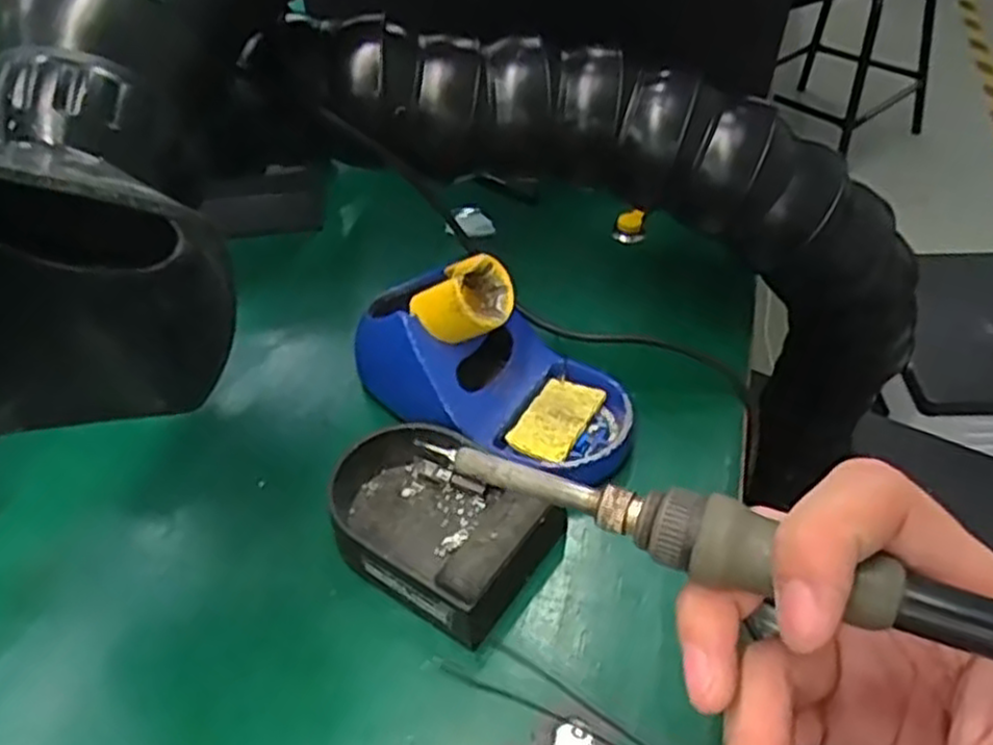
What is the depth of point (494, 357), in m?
0.362
